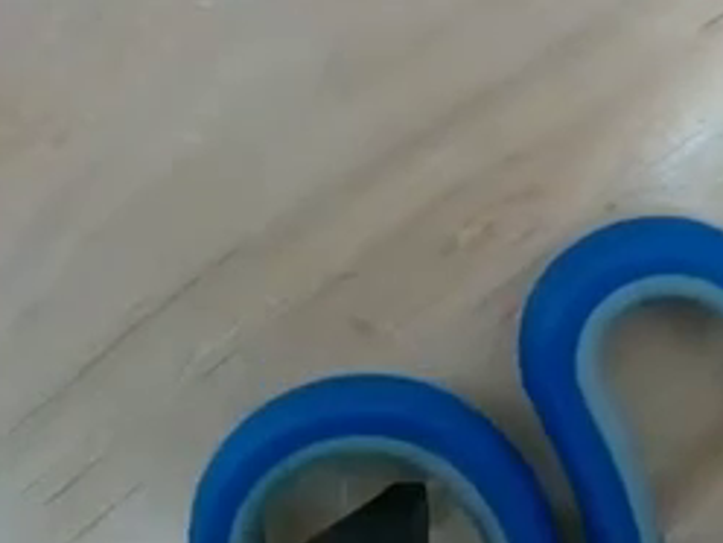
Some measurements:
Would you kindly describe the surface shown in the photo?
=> It is a pale, wood-grained surface with some darker streaks.
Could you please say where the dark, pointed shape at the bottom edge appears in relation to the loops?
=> It appears within the opening of the left loop.
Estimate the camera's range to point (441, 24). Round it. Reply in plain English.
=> Estimated at 4 inches.
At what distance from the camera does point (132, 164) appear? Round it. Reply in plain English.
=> I'd estimate 4 inches.
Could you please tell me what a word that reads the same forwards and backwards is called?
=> It is called a palindrome.
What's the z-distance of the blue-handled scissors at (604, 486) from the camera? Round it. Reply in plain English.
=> 4 inches, roughly.
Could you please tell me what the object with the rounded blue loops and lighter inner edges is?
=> It appears to be a pair of scissors, with only its handles in view.
